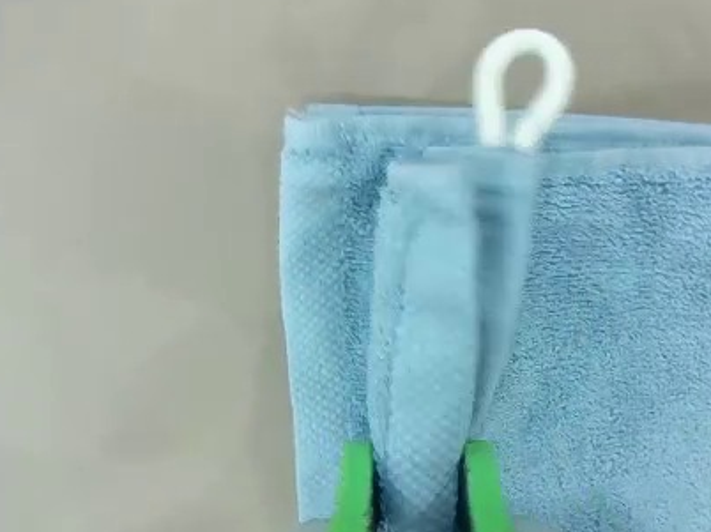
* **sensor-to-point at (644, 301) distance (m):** 0.158
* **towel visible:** 1
